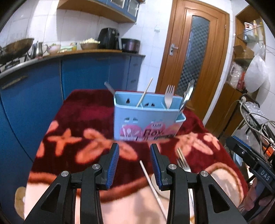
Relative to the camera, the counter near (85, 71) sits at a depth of 639 millimetres.
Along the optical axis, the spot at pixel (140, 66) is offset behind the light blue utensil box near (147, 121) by 1263 millimetres.
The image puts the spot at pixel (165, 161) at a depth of 83 millimetres.
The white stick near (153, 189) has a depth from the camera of 161 millimetres.
